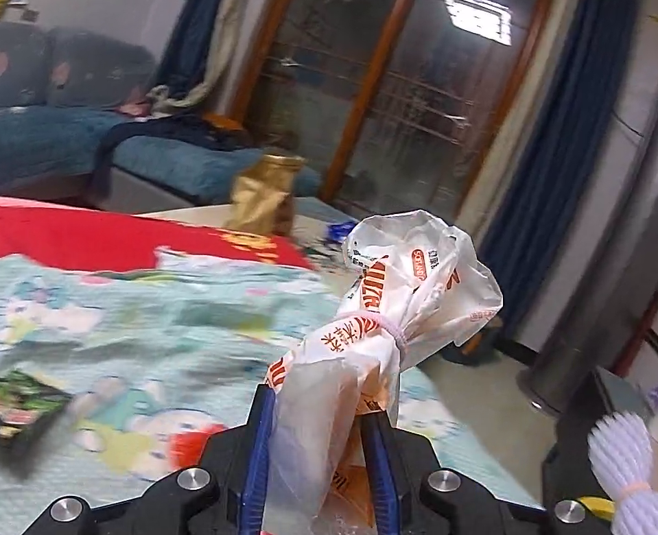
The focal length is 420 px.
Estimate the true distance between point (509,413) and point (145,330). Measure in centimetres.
roughly 166.7 centimetres
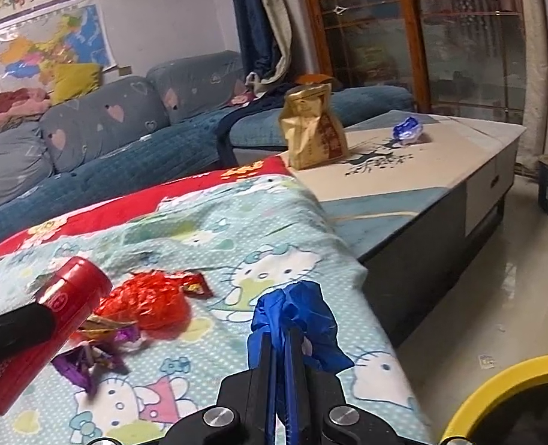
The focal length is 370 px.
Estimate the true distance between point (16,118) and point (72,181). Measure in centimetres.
roughly 91.3 centimetres
